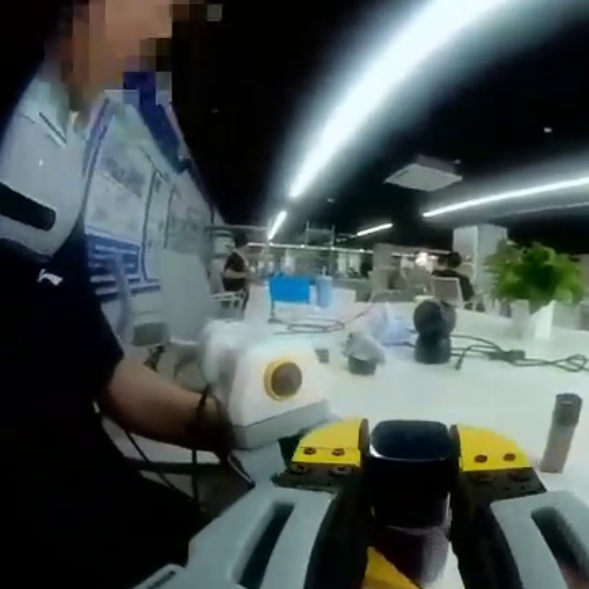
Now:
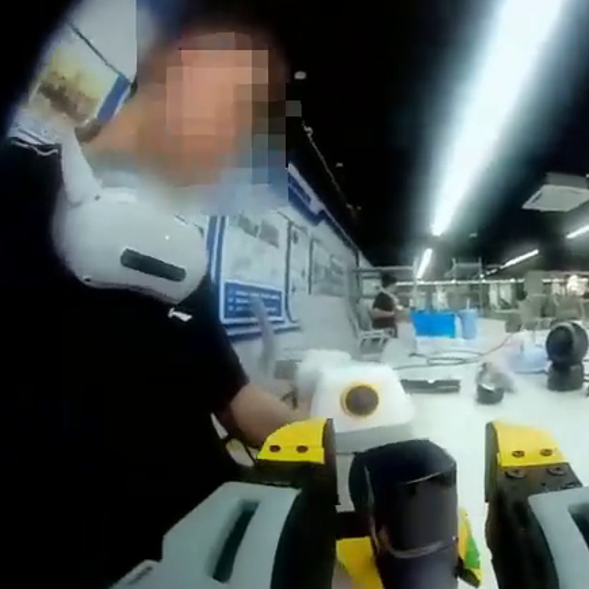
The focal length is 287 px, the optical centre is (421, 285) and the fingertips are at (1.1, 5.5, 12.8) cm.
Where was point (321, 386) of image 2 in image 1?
[243, 364]
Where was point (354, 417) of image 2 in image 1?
[277, 399]
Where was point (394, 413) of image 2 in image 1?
[317, 392]
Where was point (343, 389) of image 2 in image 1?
[267, 367]
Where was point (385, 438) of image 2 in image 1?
[306, 418]
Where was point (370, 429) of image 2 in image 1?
[296, 415]
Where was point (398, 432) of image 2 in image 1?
[317, 412]
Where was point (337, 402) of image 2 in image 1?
[261, 382]
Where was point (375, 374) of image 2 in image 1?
[297, 349]
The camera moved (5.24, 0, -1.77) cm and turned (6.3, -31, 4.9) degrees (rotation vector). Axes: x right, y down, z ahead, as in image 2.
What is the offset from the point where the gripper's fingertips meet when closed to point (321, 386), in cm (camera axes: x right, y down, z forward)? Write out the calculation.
Match in image 1: (243, 364)
Lens distortion: too large to triangulate
Depth by eye: about 17.4 cm
Right of the camera: about -6.6 cm
Down from the camera: about 6.7 cm
From the fingertips = (right, down, depth) - fingertips = (-6.6, 6.7, 17.4) - (1.1, 5.5, 12.8) = (-7.7, 1.2, 4.6) cm
Is that point where the fingertips would close? no
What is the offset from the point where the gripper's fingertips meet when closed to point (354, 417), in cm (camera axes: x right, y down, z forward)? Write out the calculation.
Match in image 1: (277, 399)
Lens distortion: too large to triangulate
Depth by eye: about 17.6 cm
Right of the camera: about -4.6 cm
Down from the camera: about 9.0 cm
From the fingertips = (right, down, depth) - fingertips = (-4.6, 9.0, 17.6) - (1.1, 5.5, 12.8) = (-5.7, 3.5, 4.8) cm
Is that point where the fingertips would close? no
